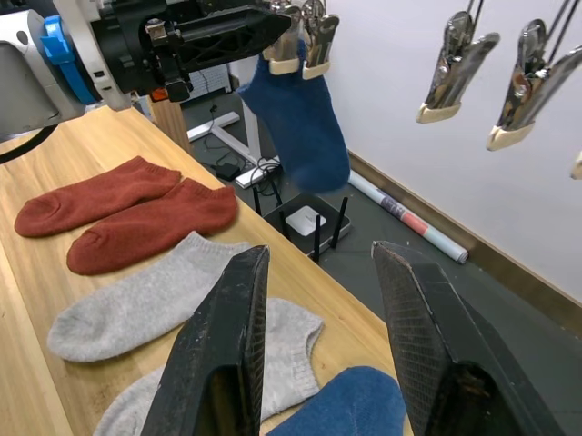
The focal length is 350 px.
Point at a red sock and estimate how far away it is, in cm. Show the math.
Location: (67, 208)
Edges: (15, 225), (167, 169)
Span in pixels = √((167 − 15)² + (225 − 169)²) = 162 px
Actual span ≈ 18.8 cm
Depth = focal length × actual span / span in pixels = 350 × 18.8 / 162 = 40.6 cm
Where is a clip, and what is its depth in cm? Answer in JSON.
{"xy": [320, 24], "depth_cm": 22.1}
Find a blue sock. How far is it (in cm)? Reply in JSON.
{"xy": [360, 401], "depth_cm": 26.0}
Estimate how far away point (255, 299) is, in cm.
7.2
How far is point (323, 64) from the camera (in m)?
0.254
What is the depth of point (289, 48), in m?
0.236
